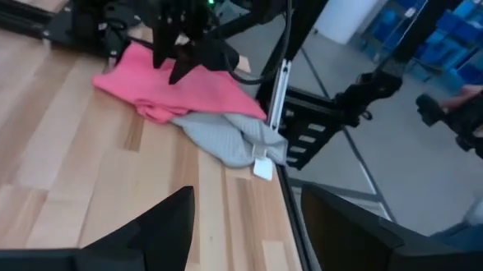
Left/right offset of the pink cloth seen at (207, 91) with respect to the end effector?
left 3.7 cm
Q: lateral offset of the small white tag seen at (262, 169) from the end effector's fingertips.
right 5.7 cm
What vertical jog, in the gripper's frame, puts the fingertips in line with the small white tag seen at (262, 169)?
down 12.8 cm
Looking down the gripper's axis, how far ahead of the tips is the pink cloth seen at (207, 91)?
about 38.7 cm
